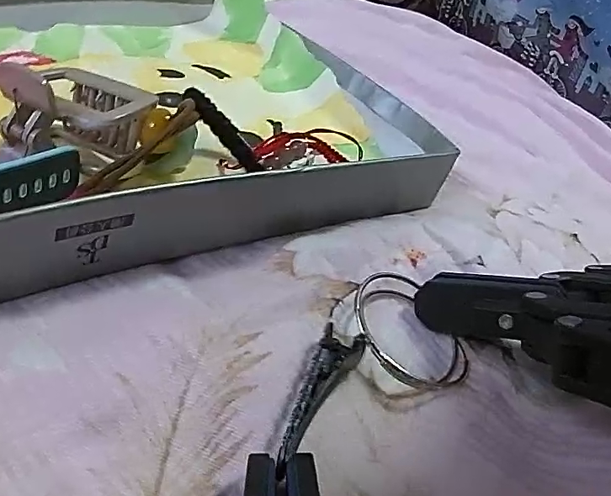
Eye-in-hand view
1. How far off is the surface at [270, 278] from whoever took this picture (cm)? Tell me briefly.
Maybe 17.1 cm.
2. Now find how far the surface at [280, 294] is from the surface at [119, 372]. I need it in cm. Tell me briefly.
Approximately 6.2 cm.
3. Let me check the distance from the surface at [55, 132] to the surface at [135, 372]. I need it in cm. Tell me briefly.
Somewhere around 8.7 cm.
